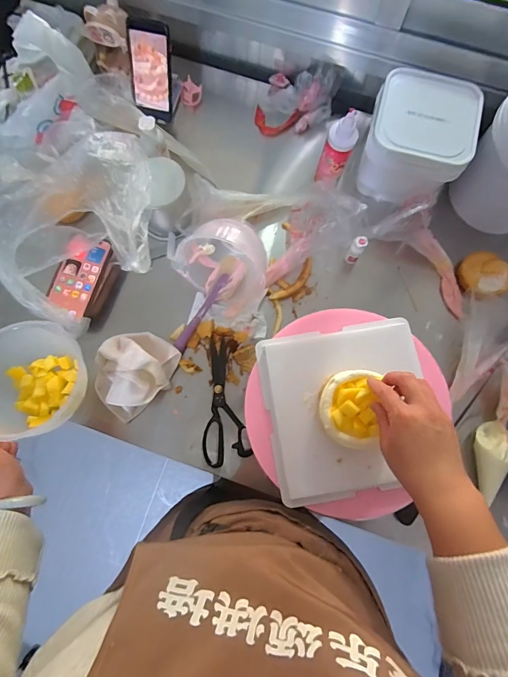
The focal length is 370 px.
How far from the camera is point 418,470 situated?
0.359 metres

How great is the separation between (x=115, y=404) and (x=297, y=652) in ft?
1.485

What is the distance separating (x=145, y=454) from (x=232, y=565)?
3.624ft

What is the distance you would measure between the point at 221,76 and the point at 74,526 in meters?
1.432

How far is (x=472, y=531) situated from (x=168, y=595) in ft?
0.871

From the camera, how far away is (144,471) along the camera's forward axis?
1316 millimetres

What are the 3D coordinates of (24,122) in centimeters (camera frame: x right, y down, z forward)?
(-40.8, -38.5, 65.0)

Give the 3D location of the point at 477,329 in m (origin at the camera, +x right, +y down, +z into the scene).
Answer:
(0.387, -0.016, 0.633)

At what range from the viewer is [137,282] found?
744 mm

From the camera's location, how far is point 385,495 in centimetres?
50.1

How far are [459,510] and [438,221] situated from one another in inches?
25.88

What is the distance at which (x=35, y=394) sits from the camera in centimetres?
53.0

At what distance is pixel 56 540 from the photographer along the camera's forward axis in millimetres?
1254

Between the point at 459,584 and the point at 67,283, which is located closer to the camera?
the point at 459,584

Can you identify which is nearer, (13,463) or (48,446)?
(13,463)

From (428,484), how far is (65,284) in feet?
2.039

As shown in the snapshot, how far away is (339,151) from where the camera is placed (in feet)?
2.039

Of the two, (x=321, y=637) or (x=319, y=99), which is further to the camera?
(x=319, y=99)

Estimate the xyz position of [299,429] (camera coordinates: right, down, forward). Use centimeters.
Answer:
(6.3, 12.5, 50.3)

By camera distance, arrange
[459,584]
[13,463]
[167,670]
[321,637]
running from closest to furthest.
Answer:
1. [167,670]
2. [321,637]
3. [459,584]
4. [13,463]

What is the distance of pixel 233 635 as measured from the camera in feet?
0.851

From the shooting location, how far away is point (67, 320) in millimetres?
605

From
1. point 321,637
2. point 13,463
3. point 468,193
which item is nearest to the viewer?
point 321,637
